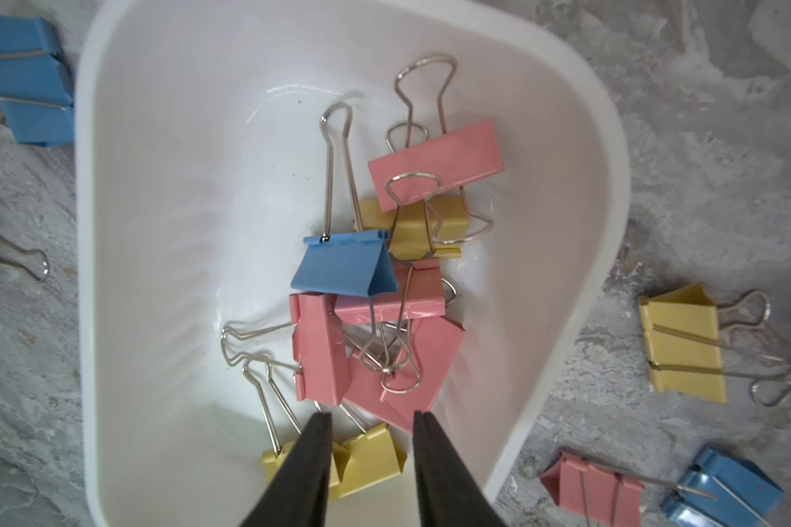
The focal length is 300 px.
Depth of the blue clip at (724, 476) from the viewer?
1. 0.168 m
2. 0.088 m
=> 1
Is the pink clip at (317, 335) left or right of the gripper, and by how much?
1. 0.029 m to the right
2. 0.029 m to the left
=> 2
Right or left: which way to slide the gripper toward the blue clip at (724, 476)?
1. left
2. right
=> 2
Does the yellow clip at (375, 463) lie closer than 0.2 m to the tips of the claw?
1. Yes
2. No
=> 1
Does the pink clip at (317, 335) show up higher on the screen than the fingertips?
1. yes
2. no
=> 1
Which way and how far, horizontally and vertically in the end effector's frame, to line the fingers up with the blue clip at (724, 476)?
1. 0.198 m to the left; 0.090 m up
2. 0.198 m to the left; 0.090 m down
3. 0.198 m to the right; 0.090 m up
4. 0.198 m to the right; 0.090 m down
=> 4
